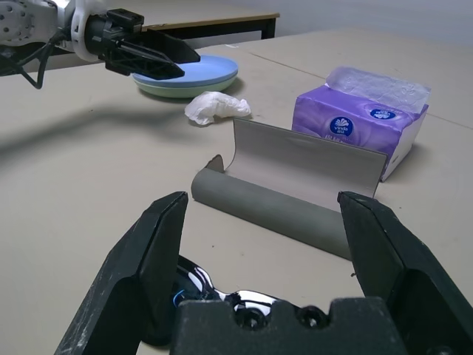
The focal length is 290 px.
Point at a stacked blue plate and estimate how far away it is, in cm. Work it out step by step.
Position in the image: (194, 69)
Edge pixels: (140, 89), (238, 67)
Span in pixels = √((238 - 140)² + (89 - 67)²) = 100 px
Physical span ≈ 19.2 cm
Distance = focal length × physical span / span in pixels = 290 × 19.2 / 100 = 55.7 cm
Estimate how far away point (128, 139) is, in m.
0.373
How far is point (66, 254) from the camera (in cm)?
22.5
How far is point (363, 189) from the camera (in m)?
0.279
